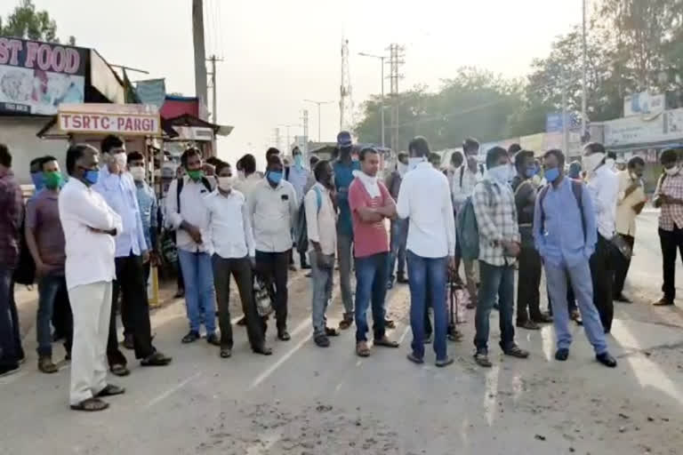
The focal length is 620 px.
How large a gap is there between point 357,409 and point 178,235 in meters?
2.97

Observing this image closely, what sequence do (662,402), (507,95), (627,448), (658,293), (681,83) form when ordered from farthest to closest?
(507,95) > (681,83) > (658,293) > (662,402) > (627,448)

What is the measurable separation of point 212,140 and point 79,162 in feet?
33.8

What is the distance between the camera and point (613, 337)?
251 inches

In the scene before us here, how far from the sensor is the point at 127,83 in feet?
64.0

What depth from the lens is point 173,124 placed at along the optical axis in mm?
12492

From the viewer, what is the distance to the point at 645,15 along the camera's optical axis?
40.8 m

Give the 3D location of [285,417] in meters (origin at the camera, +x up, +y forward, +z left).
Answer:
(-1.37, 4.46, 0.41)

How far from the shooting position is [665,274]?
7.77m

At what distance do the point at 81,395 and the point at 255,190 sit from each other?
8.63ft

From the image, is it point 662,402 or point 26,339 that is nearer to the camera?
point 662,402

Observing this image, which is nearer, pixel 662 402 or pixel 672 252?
pixel 662 402

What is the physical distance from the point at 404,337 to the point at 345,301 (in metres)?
0.76

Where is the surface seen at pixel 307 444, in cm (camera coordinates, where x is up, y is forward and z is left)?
(-141, 401, 22)

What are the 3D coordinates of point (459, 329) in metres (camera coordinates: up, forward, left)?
(-1.11, 6.75, -1.29)

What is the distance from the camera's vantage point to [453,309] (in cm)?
649

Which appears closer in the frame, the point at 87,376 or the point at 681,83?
the point at 87,376

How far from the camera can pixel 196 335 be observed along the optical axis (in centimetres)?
655

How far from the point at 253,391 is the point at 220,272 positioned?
1444mm

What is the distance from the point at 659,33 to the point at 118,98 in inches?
1458

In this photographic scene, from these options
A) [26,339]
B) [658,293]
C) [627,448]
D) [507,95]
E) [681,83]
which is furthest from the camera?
[507,95]

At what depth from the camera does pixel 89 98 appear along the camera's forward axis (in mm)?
16203

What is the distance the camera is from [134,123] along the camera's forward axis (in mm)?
8312
